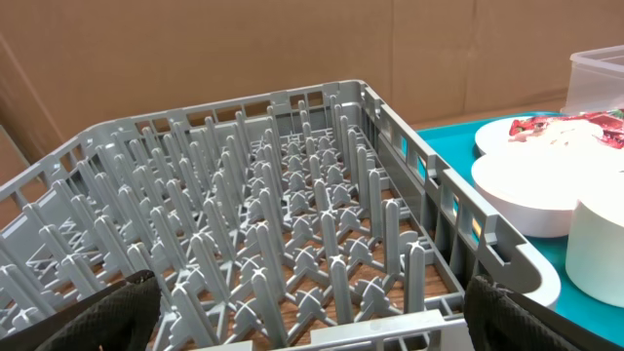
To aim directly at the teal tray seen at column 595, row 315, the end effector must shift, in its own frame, down.
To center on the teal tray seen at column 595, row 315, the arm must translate right.
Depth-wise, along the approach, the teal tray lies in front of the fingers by 101 millimeters.
